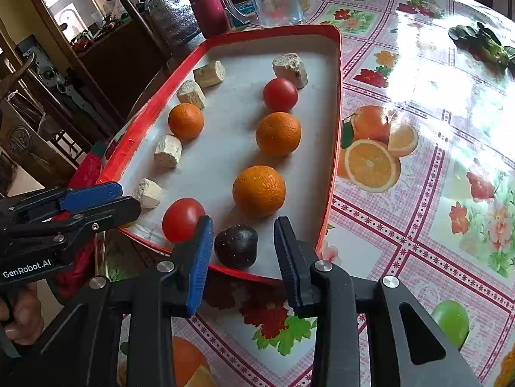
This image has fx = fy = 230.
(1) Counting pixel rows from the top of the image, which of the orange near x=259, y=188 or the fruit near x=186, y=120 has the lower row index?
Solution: the fruit
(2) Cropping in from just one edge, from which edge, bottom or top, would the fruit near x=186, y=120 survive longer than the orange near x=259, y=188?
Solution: bottom
